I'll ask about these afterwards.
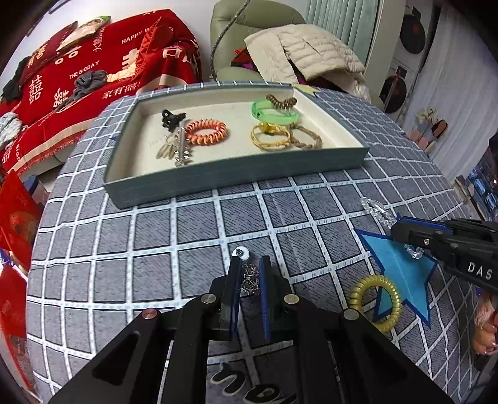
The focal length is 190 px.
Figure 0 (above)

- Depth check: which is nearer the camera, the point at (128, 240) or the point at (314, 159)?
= point at (128, 240)
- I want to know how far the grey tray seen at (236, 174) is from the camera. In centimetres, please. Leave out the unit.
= 17
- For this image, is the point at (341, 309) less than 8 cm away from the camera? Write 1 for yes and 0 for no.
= 0
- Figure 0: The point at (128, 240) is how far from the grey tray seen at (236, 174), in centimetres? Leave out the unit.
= 11
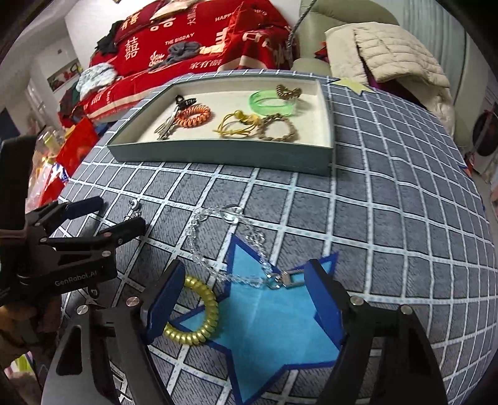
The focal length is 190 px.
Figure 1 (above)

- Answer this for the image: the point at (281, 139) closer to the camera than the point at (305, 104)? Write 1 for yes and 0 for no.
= 1
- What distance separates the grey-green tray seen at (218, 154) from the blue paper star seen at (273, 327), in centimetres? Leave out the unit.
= 16
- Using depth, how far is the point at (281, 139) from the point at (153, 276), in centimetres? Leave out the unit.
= 19
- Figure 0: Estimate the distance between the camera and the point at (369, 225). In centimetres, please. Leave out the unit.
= 17
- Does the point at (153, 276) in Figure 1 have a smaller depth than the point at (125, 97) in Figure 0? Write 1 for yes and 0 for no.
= 1
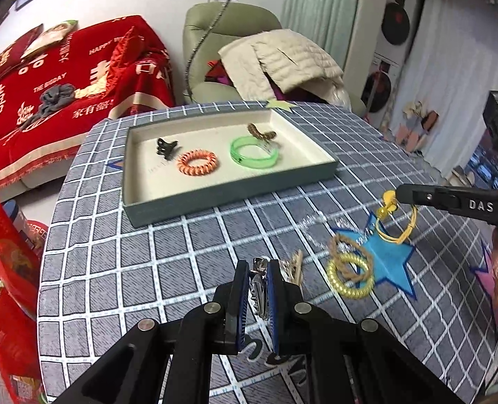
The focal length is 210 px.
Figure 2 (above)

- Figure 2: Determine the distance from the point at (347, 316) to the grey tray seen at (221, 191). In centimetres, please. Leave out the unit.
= 18
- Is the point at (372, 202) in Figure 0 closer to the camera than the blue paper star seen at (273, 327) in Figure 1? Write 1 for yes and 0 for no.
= 0
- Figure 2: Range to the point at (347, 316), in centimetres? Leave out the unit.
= 16
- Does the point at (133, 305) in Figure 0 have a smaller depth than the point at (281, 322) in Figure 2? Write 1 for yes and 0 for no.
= 0
